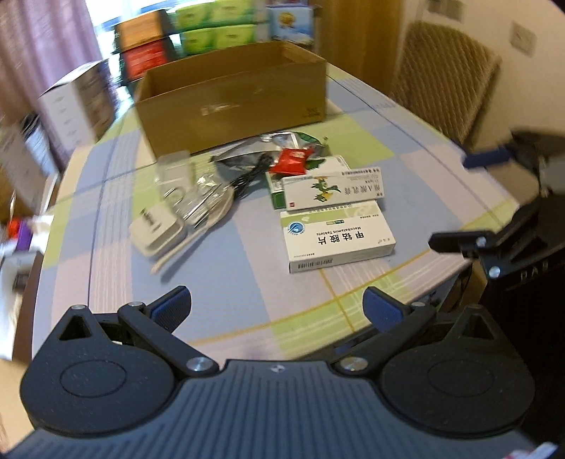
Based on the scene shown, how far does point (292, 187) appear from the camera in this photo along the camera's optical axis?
34.1cm

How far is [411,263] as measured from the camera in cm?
29.3

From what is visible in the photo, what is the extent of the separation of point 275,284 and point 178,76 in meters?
0.50

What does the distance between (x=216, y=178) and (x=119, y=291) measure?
21.7cm

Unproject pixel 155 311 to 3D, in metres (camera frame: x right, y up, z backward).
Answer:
(-0.052, -0.036, -0.093)

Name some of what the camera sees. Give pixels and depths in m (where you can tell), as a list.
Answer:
- white plug adapter (155,230): 0.312 m
- red packet (291,161): 0.375 m
- open cardboard box (233,95): 0.387 m
- clear plastic case (177,173)
- white medicine box (335,242): 0.303 m
- table (247,226): 0.339 m

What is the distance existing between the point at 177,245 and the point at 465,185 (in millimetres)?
465

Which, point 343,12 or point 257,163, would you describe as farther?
point 343,12

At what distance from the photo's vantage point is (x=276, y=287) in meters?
0.29

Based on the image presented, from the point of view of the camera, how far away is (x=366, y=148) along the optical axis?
0.43 m

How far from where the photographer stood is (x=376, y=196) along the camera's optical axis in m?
0.34

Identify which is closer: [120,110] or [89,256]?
[89,256]

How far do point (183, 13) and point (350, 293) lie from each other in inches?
29.65

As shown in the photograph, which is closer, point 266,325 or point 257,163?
point 266,325

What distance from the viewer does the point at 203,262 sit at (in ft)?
1.01

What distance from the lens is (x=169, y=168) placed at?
0.41 m

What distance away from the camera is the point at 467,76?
0.71m

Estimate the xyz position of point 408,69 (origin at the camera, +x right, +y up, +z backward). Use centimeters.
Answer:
(50.2, 62.1, -84.8)
